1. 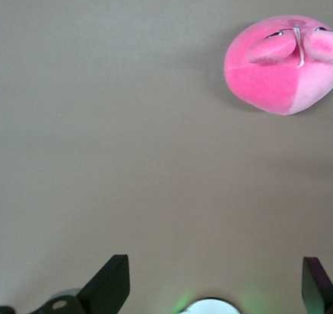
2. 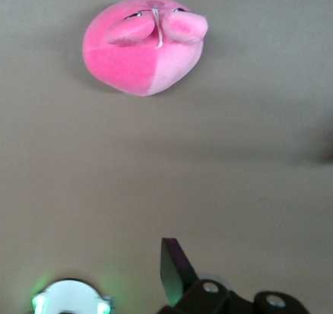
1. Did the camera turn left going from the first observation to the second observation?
No
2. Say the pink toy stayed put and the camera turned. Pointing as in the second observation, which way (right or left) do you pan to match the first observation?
Left
